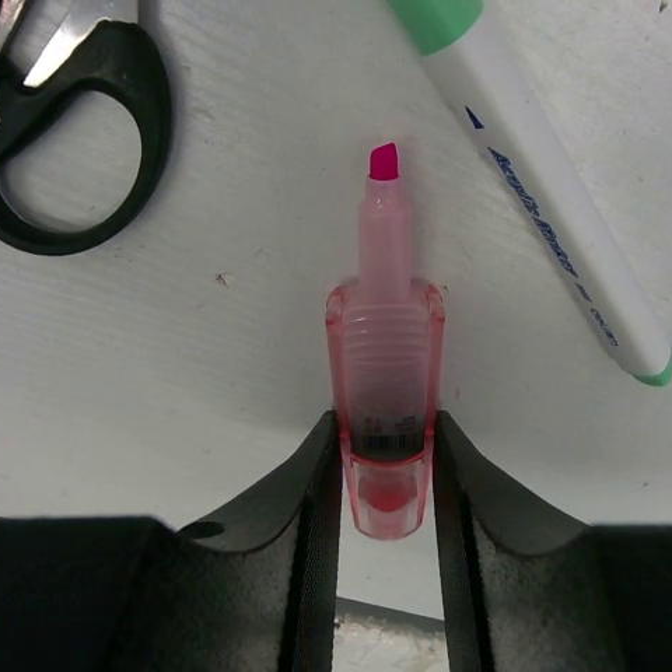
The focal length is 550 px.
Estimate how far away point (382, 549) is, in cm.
18.4
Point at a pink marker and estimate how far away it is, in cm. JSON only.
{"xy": [385, 318], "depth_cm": 11.7}
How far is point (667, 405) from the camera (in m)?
0.148
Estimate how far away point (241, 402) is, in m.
0.145
